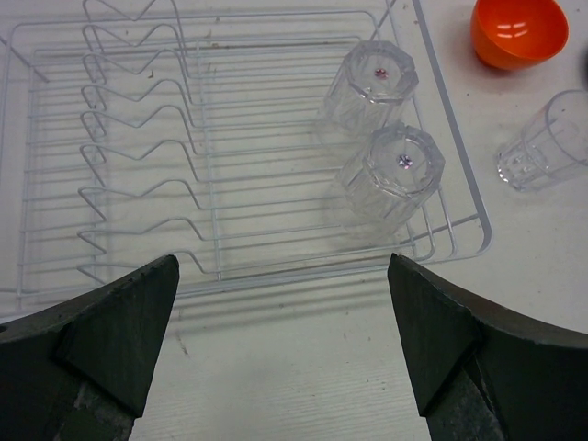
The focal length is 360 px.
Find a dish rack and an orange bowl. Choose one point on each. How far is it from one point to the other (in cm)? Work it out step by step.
Dish rack: at (209, 121), depth ≈ 39.7 cm
Orange bowl: at (517, 34), depth ≈ 44.6 cm
Gap in the image plane ≈ 39.5 cm
Depth gap = 44.6 - 39.7 = 4.9 cm
Straight-line distance = √(gap in the image plane² + depth gap²) = √(39.5² + 4.9²) = 39.8 cm
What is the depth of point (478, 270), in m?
0.380
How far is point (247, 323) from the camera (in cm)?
34.2
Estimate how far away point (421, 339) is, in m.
0.111
